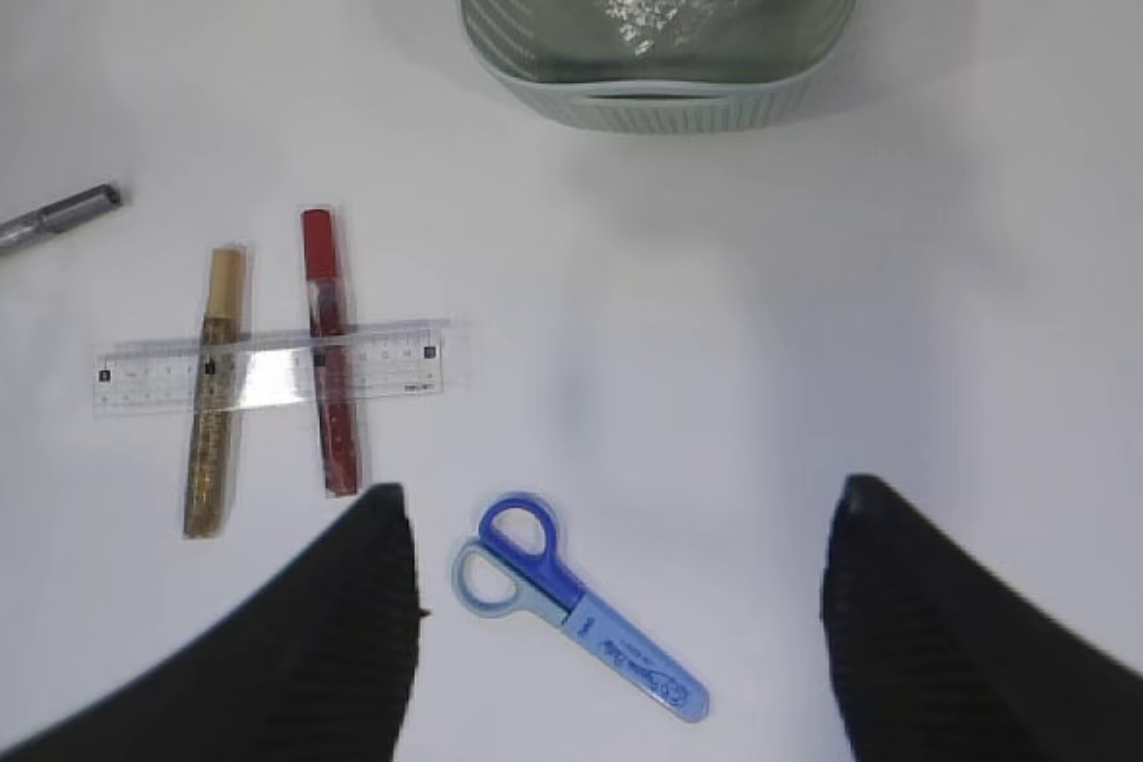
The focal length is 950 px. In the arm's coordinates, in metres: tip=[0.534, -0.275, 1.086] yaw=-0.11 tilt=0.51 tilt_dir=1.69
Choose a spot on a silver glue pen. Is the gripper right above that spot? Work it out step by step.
Silver glue pen: at (80, 208)
Going straight down, the gripper lands at: (688, 413)
Gap right in the picture: about -0.286 m
Gap up in the picture: about 0.098 m
Picture right, in the arm's axes = (cos(yaw), sin(yaw)) = (cos(-0.11), sin(-0.11)) = (0.994, -0.110)
Picture up, in the arm's axes = (-sin(yaw), cos(yaw)) = (0.110, 0.994)
Move = gap right * picture right + gap up * picture up = -0.286 * (0.994, -0.110) + 0.098 * (0.110, 0.994) = (-0.274, 0.129) m
Target = tip + move = (0.534, -0.275) + (-0.274, 0.129) = (0.260, -0.146) m
Distance to move = sqrt((-0.274)^2 + 0.129^2) = 0.303 m
Lined up (within 0.02 m)? 0.303 >= 0.02, so no
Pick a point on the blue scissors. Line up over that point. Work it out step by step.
Blue scissors: at (553, 594)
Going straight down, the gripper lands at: (688, 413)
Gap right in the picture: about -0.058 m
Gap up in the picture: about -0.076 m
Picture right, in the arm's axes = (cos(yaw), sin(yaw)) = (cos(-0.11), sin(-0.11)) = (0.994, -0.110)
Picture up, in the arm's axes = (-sin(yaw), cos(yaw)) = (0.110, 0.994)
Move = gap right * picture right + gap up * picture up = -0.058 * (0.994, -0.110) + (-0.076) * (0.110, 0.994) = (-0.066, -0.069) m
Target = tip + move = (0.534, -0.275) + (-0.066, -0.069) = (0.468, -0.344) m
Distance to move = sqrt((-0.066)^2 + (-0.069)^2) = 0.095 m
Already lined up (within 0.02 m)? 0.095 >= 0.02, so no
